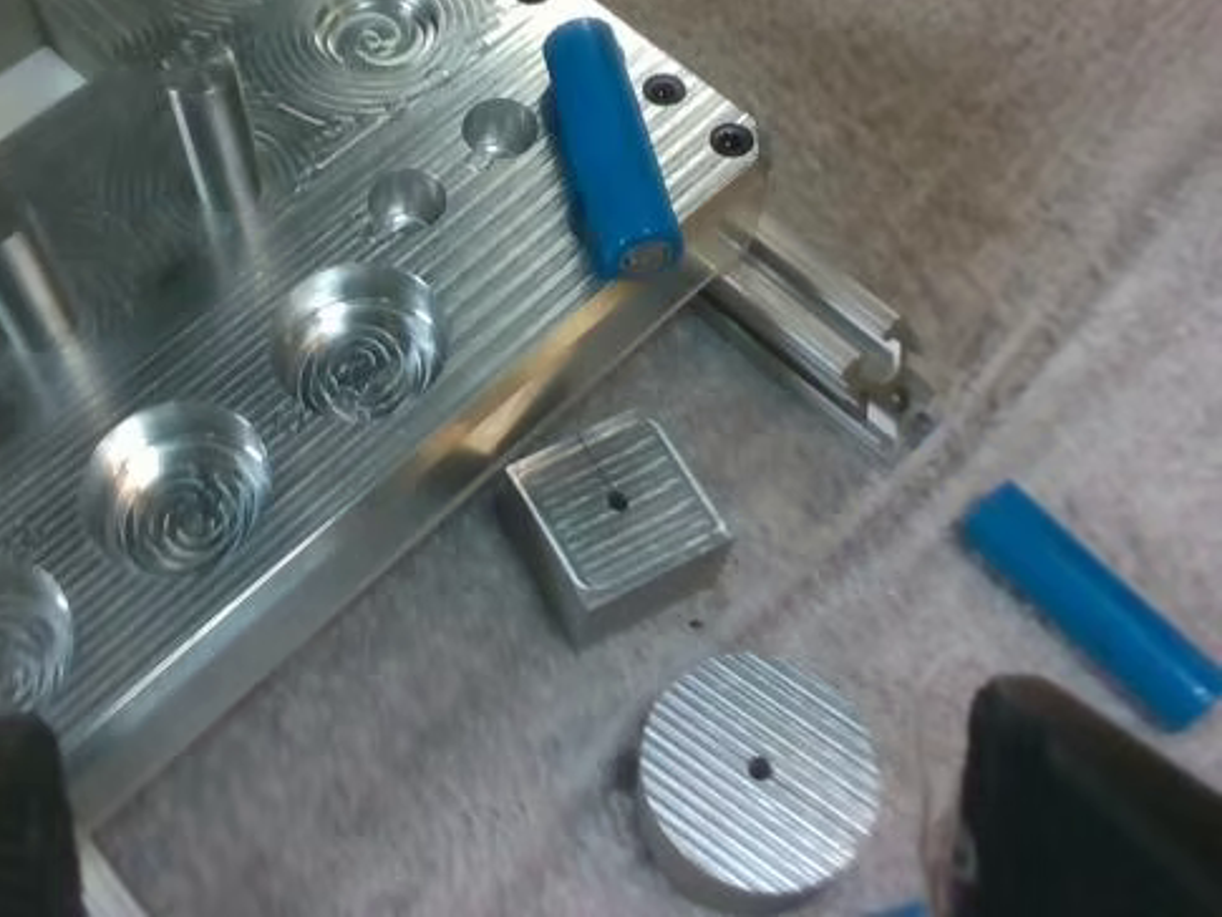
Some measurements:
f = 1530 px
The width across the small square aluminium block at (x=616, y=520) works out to 4.3 centimeters.
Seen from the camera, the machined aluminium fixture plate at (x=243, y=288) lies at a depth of 35.3 centimeters.
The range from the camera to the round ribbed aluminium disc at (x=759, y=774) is 32.2 centimeters.
